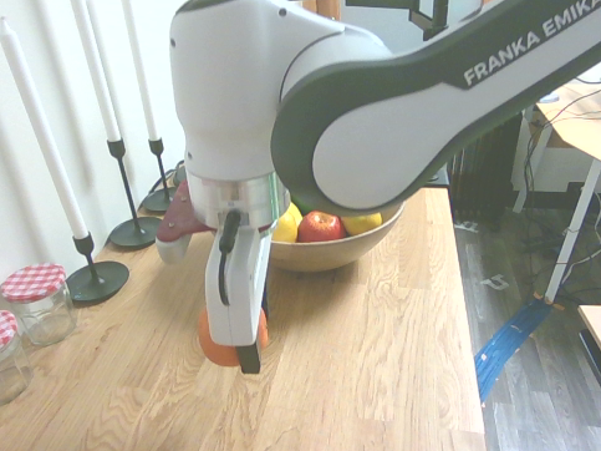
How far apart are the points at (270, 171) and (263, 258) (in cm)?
9.5
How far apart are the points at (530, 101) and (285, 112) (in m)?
0.14
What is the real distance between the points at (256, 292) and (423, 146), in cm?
19.6
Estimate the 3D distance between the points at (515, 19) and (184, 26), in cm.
20.7
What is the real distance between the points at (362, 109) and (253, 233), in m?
0.17
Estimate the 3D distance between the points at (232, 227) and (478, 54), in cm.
21.1
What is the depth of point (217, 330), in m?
0.39
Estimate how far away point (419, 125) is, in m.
0.28
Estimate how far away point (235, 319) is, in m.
0.38
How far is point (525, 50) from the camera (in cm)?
26.9
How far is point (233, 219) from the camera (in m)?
0.39
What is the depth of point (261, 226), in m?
0.43
